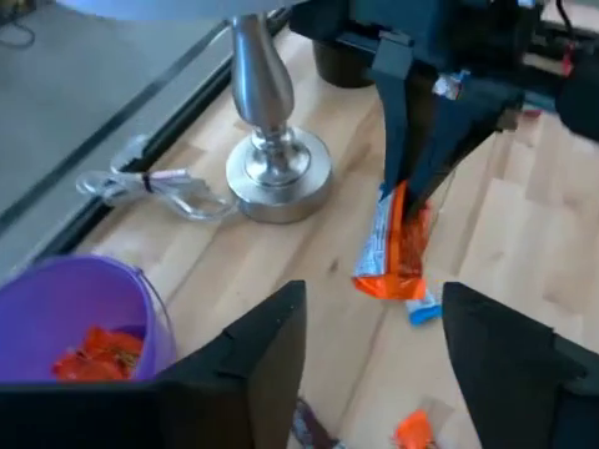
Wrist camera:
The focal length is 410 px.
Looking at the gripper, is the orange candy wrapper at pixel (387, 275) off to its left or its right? Right.
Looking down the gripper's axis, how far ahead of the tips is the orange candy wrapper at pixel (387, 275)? Roughly 8.3 centimetres.
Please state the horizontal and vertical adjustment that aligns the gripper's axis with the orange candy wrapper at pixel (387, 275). 1.3 centimetres right, 3.4 centimetres down.
